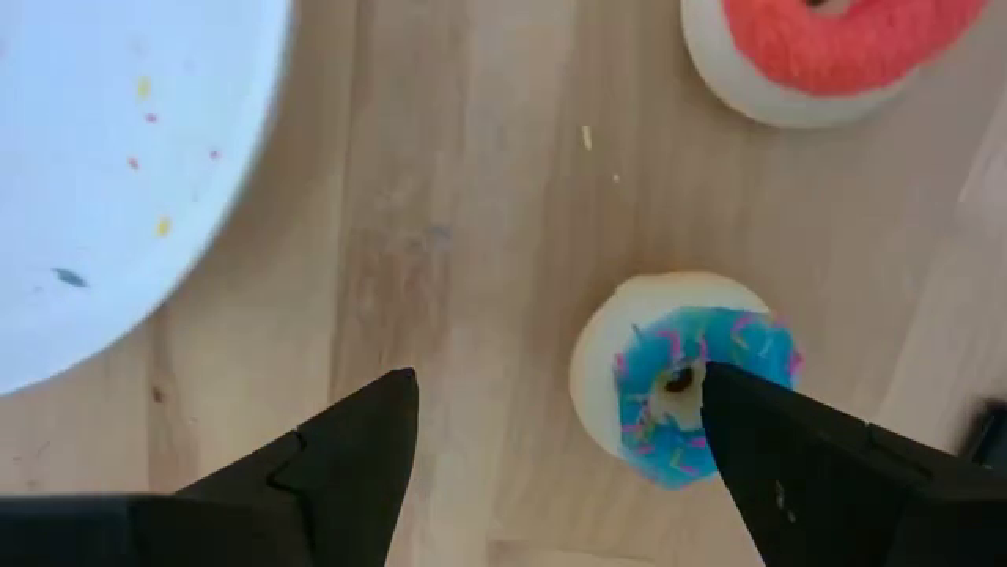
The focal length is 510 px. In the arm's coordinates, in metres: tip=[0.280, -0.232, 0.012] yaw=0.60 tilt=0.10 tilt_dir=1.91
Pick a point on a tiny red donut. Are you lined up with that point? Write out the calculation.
Tiny red donut: at (836, 46)
Where the gripper would land: (542, 330)
Gap right in the image: about 0.055 m
Gap up in the image: about 0.066 m
Image right, in the arm's axes = (cos(yaw), sin(yaw)) = (cos(0.60), sin(0.60)) = (0.825, 0.565)
Image up, in the arm's axes = (-sin(yaw), cos(yaw)) = (-0.565, 0.825)
Move = gap right * image right + gap up * image up = 0.055 * (0.825, 0.565) + 0.066 * (-0.565, 0.825) = (0.008, 0.086) m
Goal = tip + move = (0.280, -0.232) + (0.008, 0.086) = (0.288, -0.146) m
Distance to move = sqrt(0.008^2 + 0.086^2) = 0.086 m
Lined up (within 0.02 m)? 0.086 >= 0.02, so no
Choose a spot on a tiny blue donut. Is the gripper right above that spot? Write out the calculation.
Tiny blue donut: at (675, 392)
Where the gripper would land: (542, 330)
Gap right in the image: about 0.027 m
Gap up in the image: about -0.006 m
Image right, in the arm's axes = (cos(yaw), sin(yaw)) = (cos(0.60), sin(0.60)) = (0.825, 0.565)
Image up, in the arm's axes = (-sin(yaw), cos(yaw)) = (-0.565, 0.825)
Move = gap right * image right + gap up * image up = 0.027 * (0.825, 0.565) + (-0.006) * (-0.565, 0.825) = (0.026, 0.010) m
Goal = tip + move = (0.280, -0.232) + (0.026, 0.010) = (0.306, -0.222) m
Distance to move = sqrt(0.026^2 + 0.010^2) = 0.028 m
Lined up (within 0.02 m)? 0.028 >= 0.02, so no
